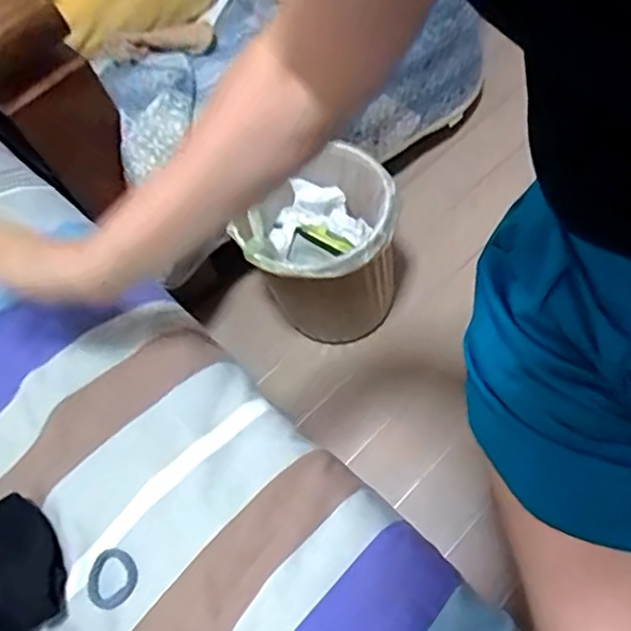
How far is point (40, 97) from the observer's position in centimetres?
88.2

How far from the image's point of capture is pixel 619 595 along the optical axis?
41.5 centimetres

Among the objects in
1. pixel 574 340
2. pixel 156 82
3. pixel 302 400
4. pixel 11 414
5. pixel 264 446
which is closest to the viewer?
pixel 574 340

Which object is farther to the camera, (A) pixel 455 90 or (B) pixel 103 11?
(A) pixel 455 90

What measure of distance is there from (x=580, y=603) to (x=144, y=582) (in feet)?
1.057

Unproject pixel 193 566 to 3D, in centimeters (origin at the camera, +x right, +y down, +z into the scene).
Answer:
(-8.6, 18.6, 46.7)

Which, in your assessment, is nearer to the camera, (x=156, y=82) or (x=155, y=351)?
(x=155, y=351)

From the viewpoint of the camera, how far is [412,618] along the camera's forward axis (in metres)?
0.428

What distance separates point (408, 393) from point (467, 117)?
64.9 cm

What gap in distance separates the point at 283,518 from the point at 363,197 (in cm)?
68.4

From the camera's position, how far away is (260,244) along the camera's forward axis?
0.964 meters

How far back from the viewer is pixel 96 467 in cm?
52.7

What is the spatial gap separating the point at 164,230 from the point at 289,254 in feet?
1.827

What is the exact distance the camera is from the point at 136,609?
1.513ft

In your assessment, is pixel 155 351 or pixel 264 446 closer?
pixel 264 446

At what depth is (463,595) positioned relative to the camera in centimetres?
43.7

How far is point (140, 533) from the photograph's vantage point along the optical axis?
1.611ft

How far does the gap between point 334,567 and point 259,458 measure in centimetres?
11.3

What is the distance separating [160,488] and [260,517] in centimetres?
8.4

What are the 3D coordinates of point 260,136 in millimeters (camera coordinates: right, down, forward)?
(-33, -121, 468)

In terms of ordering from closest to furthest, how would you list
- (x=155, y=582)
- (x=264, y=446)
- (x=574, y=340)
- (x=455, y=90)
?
(x=574, y=340) < (x=155, y=582) < (x=264, y=446) < (x=455, y=90)

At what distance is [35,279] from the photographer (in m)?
0.502

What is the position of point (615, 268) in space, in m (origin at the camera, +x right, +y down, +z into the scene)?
(0.211, -0.033, 0.413)
